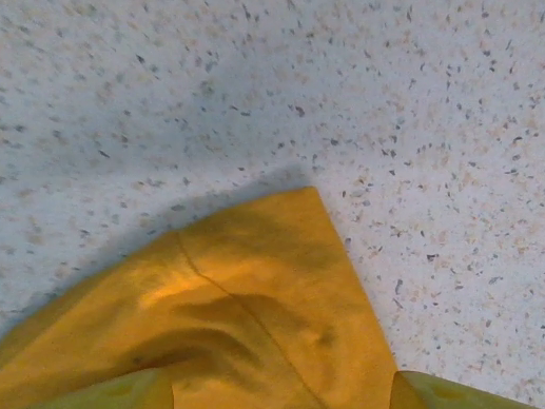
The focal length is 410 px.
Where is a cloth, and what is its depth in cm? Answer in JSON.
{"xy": [246, 300], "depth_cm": 15.4}
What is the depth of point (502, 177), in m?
0.17
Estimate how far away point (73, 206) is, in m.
0.16
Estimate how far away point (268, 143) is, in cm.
16.3
